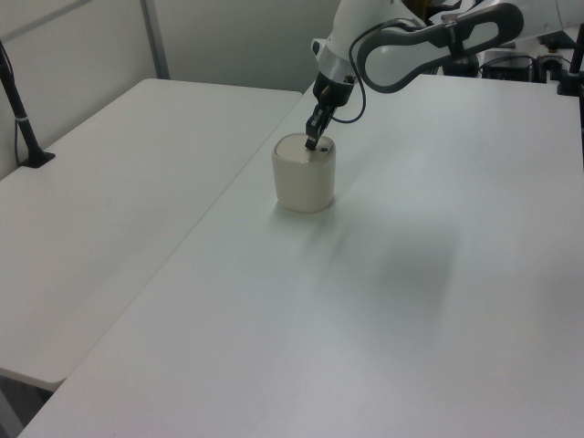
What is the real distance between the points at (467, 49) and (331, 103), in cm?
29.5
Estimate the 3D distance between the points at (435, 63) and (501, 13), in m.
0.117
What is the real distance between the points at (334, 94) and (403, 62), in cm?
20.1
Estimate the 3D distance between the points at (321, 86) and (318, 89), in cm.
1.0
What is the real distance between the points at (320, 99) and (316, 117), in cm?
3.5
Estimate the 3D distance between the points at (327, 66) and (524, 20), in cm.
34.7
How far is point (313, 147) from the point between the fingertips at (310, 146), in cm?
1.3
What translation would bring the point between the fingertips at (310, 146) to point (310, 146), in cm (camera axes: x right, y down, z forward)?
-0.1, 0.2, -1.8
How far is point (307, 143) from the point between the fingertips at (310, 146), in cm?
2.0
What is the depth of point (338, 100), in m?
1.078
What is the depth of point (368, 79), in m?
0.932
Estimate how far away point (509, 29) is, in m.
0.837
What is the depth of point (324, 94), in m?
1.073
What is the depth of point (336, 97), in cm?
107.0
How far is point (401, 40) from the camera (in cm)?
88.4
